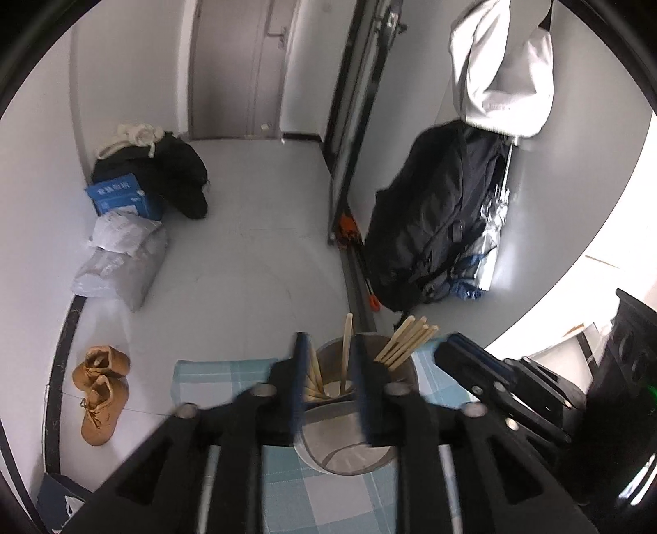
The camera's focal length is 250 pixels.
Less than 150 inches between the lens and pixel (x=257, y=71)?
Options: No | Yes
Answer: Yes
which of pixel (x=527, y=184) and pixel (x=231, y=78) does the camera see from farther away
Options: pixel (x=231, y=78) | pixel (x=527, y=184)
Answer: pixel (x=231, y=78)
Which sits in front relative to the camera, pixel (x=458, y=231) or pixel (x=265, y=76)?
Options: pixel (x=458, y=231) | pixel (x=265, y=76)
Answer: pixel (x=458, y=231)
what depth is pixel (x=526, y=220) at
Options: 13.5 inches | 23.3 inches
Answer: 13.5 inches
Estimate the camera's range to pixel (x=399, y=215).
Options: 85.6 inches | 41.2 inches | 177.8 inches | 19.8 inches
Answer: 19.8 inches
